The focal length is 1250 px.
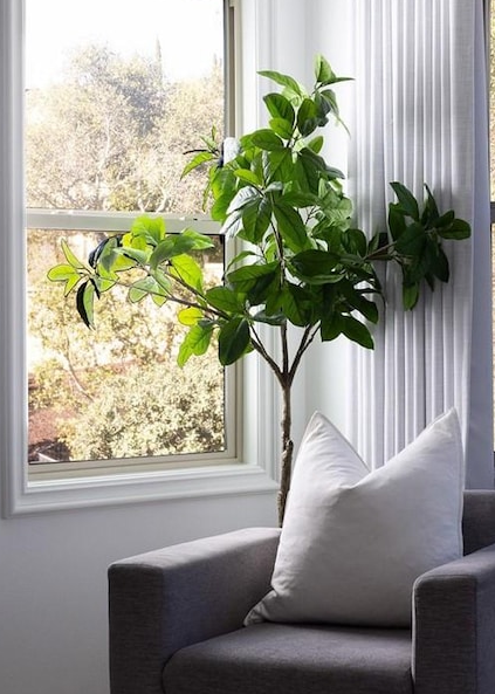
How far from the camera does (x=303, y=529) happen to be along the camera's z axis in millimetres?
3011

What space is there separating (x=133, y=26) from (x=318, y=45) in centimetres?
63

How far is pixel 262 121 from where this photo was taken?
4.10m

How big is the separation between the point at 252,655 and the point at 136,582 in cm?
31

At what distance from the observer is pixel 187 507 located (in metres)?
3.85

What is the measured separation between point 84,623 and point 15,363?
78 centimetres

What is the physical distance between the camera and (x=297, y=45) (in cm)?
417

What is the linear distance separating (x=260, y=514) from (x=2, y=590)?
924 millimetres

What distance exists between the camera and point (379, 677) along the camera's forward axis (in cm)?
256

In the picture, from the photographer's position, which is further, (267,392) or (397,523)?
(267,392)

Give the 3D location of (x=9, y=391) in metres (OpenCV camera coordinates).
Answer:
(-0.66, 0.12, 3.49)

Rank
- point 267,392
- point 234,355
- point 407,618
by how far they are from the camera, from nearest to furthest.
point 407,618 < point 234,355 < point 267,392

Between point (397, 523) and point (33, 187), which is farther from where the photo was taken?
point (33, 187)

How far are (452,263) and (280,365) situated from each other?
2.48 ft

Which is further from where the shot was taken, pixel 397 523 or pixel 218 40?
pixel 218 40

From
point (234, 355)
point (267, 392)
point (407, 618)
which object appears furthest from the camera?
point (267, 392)

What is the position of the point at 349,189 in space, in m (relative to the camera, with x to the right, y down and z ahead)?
(0.32, -0.49, 3.91)

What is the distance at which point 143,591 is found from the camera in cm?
277

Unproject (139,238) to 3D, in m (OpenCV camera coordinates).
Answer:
(-0.30, -0.31, 3.57)

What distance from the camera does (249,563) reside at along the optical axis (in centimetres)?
311

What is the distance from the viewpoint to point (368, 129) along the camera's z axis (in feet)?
12.6

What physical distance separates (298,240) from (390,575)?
102 cm

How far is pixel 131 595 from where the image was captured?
2778 millimetres
